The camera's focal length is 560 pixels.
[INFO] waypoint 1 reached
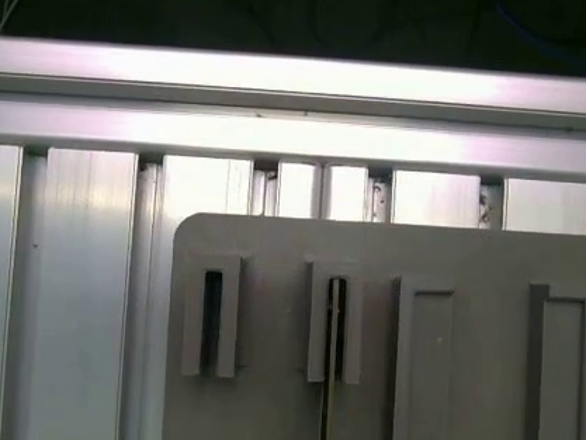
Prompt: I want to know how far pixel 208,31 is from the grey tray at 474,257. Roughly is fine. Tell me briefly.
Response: Pixel 208,31 and the grey tray at 474,257 are 38 inches apart.

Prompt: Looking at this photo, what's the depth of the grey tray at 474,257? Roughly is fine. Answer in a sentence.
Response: In this image, the depth of the grey tray at 474,257 is roughly 7 inches.

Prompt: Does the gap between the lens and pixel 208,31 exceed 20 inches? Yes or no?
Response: yes

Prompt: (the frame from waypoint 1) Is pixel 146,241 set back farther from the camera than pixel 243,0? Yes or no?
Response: no

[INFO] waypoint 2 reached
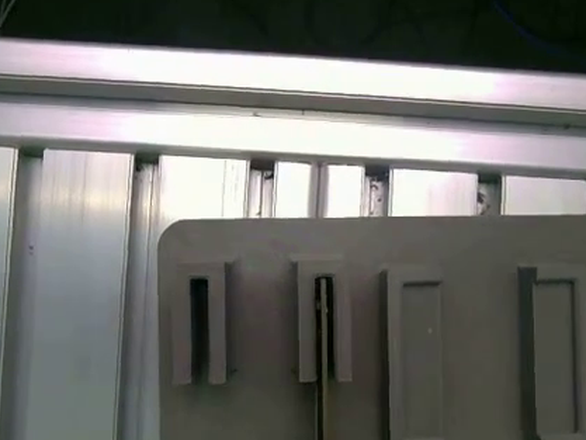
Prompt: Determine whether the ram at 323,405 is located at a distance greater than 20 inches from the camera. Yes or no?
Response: no

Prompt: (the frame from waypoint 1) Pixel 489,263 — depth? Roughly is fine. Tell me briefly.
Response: Along the camera's viewing axis, pixel 489,263 is 7 inches out.

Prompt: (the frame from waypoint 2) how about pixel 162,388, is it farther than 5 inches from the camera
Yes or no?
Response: yes

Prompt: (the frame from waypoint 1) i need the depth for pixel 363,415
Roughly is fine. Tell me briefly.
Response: Measured from the camera, pixel 363,415 is 7 inches away.

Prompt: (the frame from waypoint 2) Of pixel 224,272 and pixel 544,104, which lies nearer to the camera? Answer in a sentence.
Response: Of pixel 224,272 and pixel 544,104, the camera is closer to pixel 224,272.

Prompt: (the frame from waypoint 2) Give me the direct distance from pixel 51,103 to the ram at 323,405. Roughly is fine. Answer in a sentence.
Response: Taking depth into account, pixel 51,103 and the ram at 323,405 are 5 inches apart.

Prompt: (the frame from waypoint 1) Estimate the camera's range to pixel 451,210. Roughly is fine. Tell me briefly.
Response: Pixel 451,210 has a depth from the camera of 8 inches.

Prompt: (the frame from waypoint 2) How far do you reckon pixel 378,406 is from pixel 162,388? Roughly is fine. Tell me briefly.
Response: Straight-line distance, pixel 378,406 to pixel 162,388: 3 inches.

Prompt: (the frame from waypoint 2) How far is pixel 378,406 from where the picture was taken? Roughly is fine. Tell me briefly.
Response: The picture puts pixel 378,406 at a depth of 7 inches.

